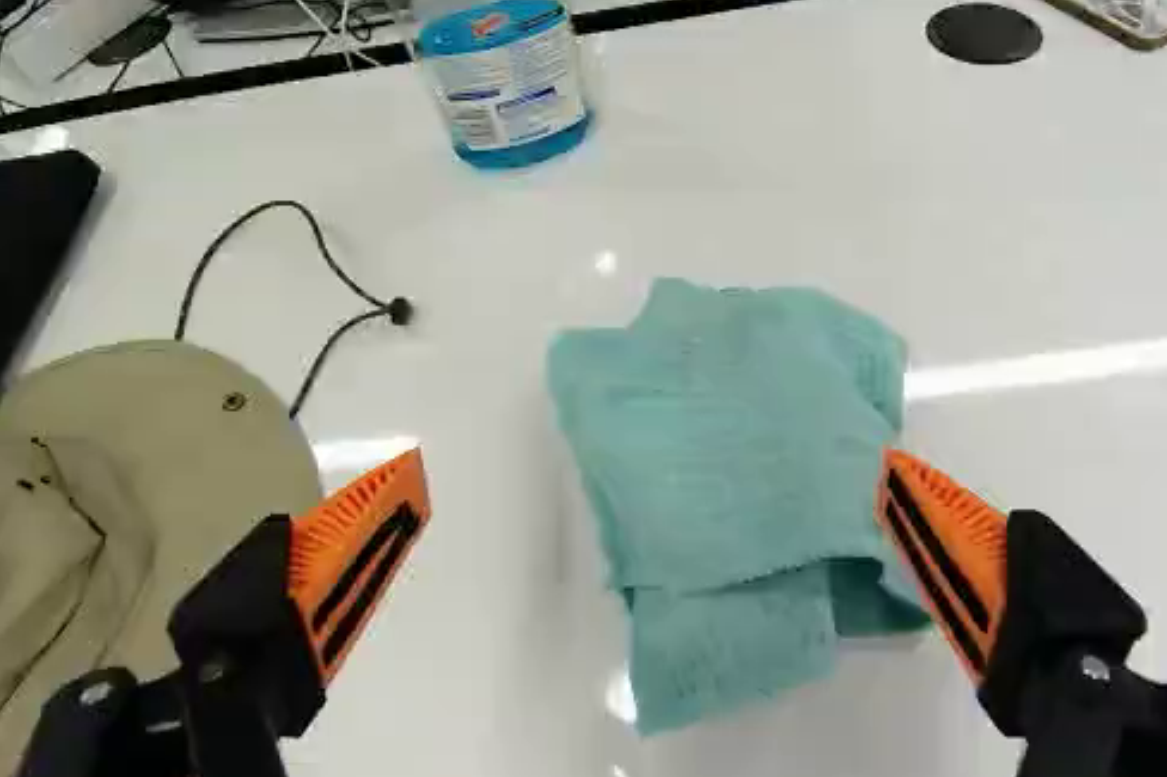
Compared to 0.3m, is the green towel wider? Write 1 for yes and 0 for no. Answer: 0
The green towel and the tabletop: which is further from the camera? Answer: That's the tabletop.
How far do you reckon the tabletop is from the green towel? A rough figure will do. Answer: Estimated: 0.35m.
